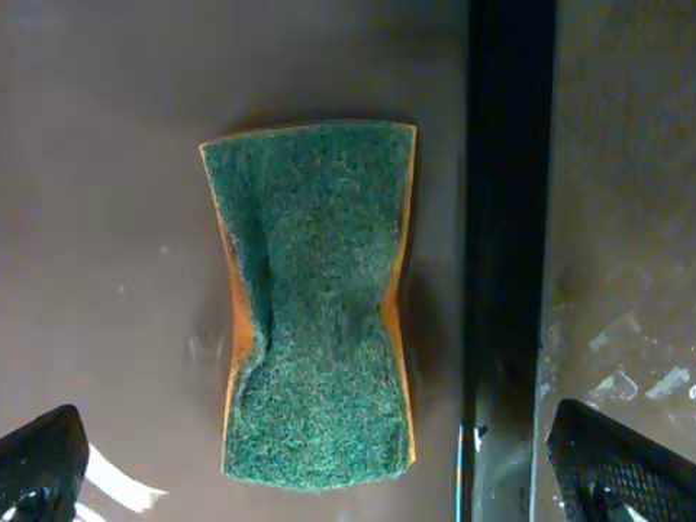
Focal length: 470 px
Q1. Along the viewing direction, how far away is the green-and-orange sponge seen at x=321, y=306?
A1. I'd say 12.3 cm.

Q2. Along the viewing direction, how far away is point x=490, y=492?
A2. I'd say 14.7 cm.

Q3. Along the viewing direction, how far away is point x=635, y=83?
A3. I'd say 14.0 cm.

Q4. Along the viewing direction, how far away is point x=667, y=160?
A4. I'd say 14.3 cm.

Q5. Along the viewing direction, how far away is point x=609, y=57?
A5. I'd say 13.8 cm.

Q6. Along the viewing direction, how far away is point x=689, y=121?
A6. I'd say 14.2 cm.

